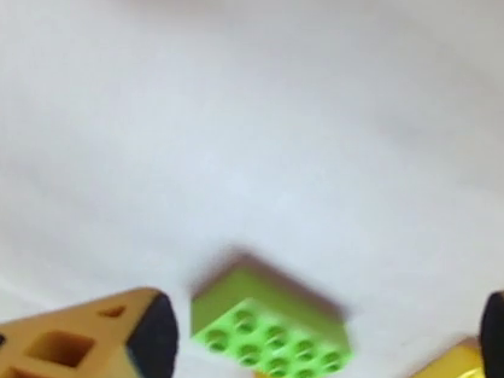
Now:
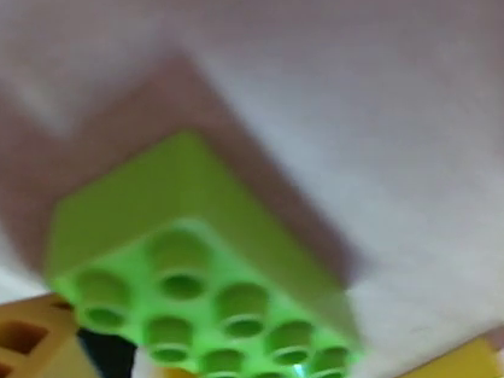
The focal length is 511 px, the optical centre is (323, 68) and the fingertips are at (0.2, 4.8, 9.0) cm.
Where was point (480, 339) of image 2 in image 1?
[458, 346]
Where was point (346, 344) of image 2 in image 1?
[338, 349]
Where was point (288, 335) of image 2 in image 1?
[303, 346]
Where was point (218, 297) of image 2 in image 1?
[266, 329]
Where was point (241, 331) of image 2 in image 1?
[276, 345]
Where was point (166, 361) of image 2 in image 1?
[249, 365]
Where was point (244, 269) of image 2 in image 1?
[274, 316]
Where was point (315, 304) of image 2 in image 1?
[318, 330]
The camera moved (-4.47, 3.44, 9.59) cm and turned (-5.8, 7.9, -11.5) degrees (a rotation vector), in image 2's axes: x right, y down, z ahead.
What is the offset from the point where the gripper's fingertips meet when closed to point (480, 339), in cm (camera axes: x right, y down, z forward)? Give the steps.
In image 1: (458, 346)
Lens distortion: small
With the camera's turn undone = (458, 346) rotated by (5.8, -7.9, 11.5) degrees = (332, 291)
Parallax in x = 332 - 480 = -148 px
Pixels from centre = 332 - 323 = 9 px
Depth = (focal length · move right - pixels from centre · move ahead) / parallax = (511 · (-4.47) - 9 · 9.59) / (-148) = (-2284.17 - 86.31) / (-148) = -2370.48 / (-148) = 16.0 cm
Right of the camera ≈ 5.8 cm
Down from the camera ≈ 10.0 cm
Offset = (right, down, depth) - fingertips = (5.8, 10.0, 16.0) - (0.2, 4.8, 9.0) = (5.6, 5.2, 7.0) cm
Between the fingers? no
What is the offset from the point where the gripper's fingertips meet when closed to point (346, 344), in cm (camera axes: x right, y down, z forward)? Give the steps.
In image 1: (338, 349)
Lens distortion: too large to triangulate
Depth ≈ 9.1 cm
Right of the camera ≈ 0.5 cm
Down from the camera ≈ 5.5 cm
Offset = (right, down, depth) - fingertips = (0.5, 5.5, 9.1) - (0.2, 4.8, 9.0) = (0.3, 0.7, 0.1) cm
Between the fingers? yes
